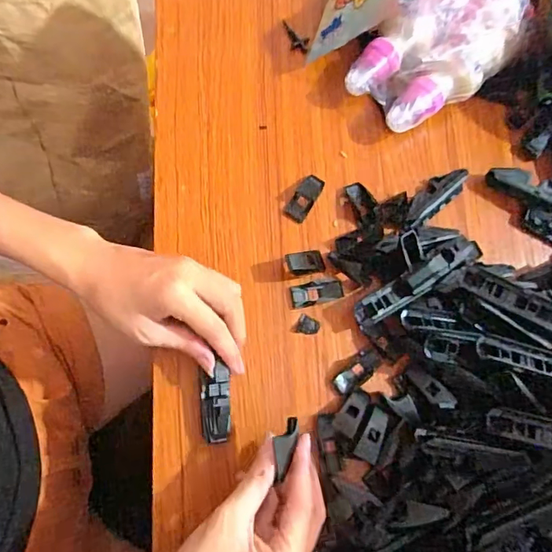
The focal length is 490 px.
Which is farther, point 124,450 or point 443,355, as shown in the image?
point 124,450

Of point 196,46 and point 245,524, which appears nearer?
point 245,524

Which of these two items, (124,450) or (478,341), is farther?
(124,450)

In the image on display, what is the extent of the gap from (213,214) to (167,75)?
0.14 meters

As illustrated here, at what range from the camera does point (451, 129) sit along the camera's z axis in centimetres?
45.2

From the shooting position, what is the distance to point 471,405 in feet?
1.17

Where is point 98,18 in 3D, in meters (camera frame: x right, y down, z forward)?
(-0.221, -0.320, 0.610)

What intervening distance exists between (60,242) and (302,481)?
219mm

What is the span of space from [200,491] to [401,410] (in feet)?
0.51

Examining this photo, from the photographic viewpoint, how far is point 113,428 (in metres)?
0.59

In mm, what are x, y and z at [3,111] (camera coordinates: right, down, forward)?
(-393, -238, 707)

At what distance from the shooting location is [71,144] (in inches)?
28.76

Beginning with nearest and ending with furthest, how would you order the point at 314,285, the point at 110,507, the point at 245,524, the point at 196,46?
the point at 245,524 < the point at 314,285 < the point at 196,46 < the point at 110,507

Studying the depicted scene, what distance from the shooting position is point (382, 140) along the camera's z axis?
1.412 feet

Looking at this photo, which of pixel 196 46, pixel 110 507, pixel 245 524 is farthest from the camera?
pixel 110 507

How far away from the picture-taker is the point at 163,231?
39.3 cm

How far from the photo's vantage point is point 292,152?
418mm

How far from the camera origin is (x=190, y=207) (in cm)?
39.9

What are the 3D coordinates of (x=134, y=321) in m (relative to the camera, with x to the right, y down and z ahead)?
(-0.094, 0.030, 0.327)

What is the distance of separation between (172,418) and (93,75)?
1.684 ft

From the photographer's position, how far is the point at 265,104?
0.43 meters

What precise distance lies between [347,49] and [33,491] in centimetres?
47.0

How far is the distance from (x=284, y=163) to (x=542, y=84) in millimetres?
254
